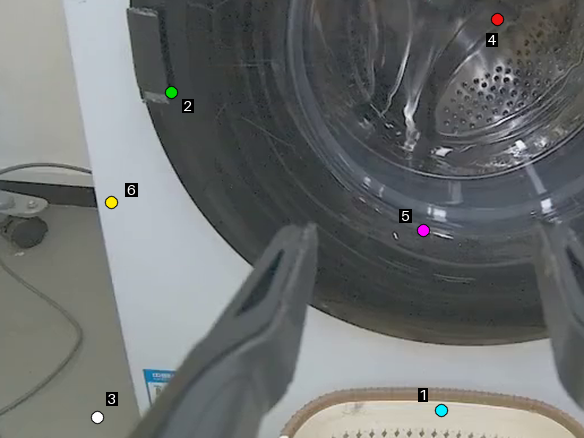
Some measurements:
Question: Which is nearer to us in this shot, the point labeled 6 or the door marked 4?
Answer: door marked 4

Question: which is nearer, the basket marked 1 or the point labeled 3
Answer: basket marked 1

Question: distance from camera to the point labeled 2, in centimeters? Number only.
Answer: 40.9

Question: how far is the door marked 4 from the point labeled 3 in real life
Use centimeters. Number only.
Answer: 65.2

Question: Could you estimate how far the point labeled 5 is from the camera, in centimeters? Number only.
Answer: 49.2

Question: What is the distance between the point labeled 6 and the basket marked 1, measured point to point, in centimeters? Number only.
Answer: 36.6

